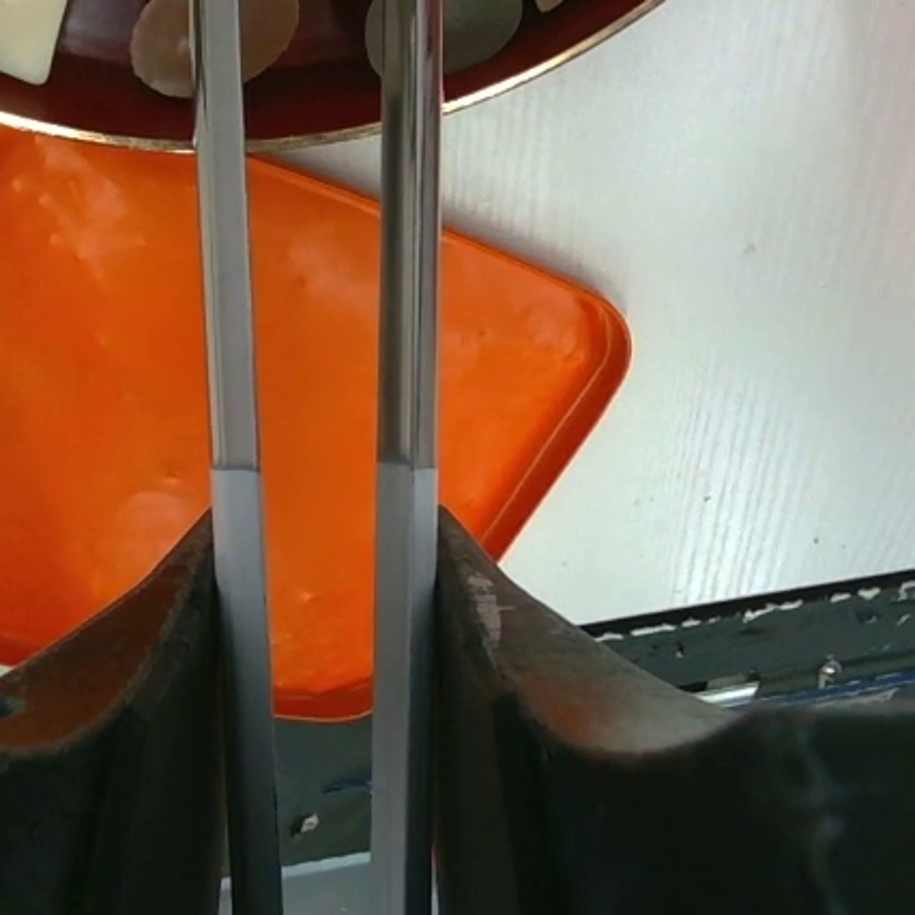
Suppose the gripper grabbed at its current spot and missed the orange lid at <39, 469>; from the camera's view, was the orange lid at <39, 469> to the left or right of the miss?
Left.
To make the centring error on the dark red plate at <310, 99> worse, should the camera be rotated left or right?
Right.
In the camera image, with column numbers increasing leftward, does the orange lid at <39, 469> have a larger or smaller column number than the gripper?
Larger.
